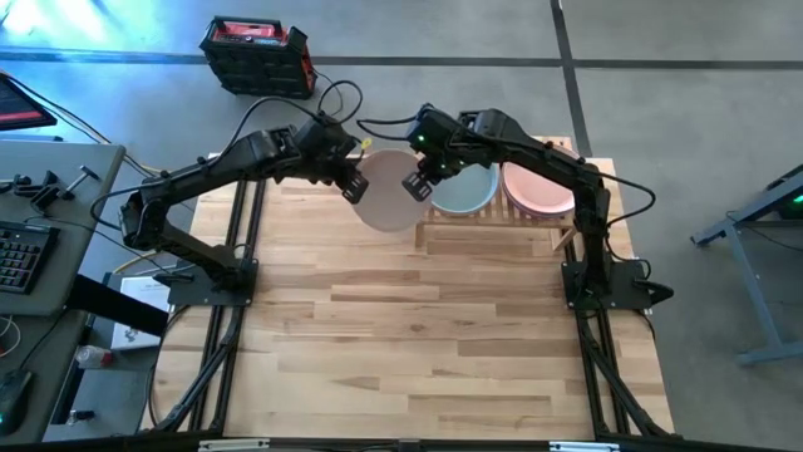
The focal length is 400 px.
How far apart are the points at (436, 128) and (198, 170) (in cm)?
39.6
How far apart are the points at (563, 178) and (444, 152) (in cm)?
21.0
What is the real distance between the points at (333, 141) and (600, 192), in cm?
48.5
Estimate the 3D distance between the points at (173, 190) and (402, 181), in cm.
39.3
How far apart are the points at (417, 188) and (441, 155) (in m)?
0.079
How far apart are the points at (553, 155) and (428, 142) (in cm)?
20.7
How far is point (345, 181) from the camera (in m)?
0.791
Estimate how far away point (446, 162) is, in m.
0.738
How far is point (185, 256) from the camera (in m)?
0.811
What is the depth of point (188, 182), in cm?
64.6
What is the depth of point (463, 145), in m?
0.642
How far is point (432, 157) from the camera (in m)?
0.760
